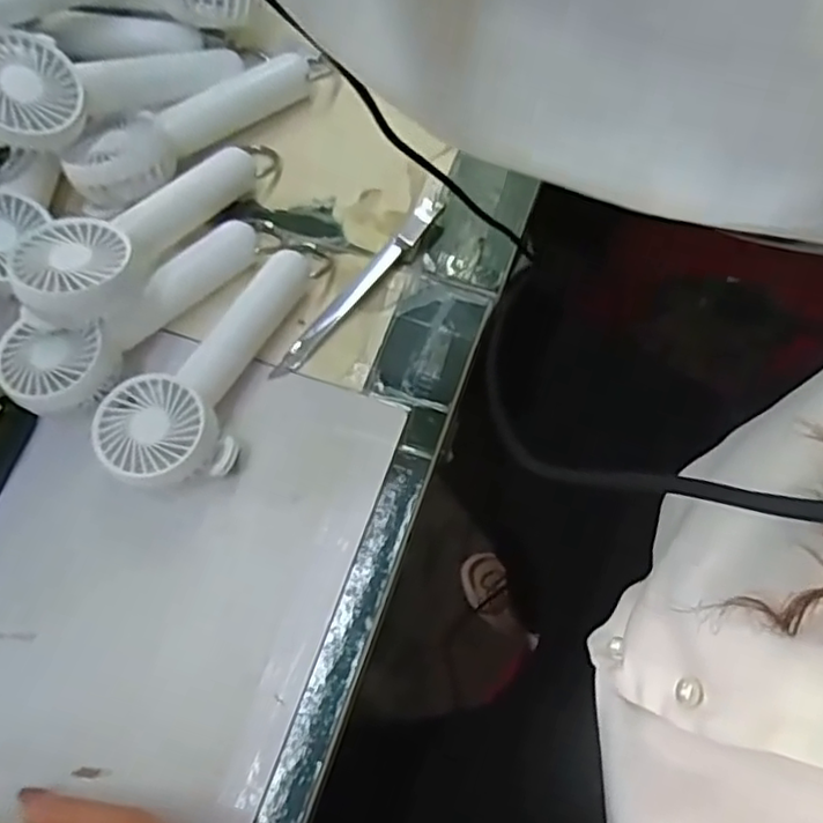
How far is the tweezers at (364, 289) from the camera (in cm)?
41.3
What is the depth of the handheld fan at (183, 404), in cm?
39.2
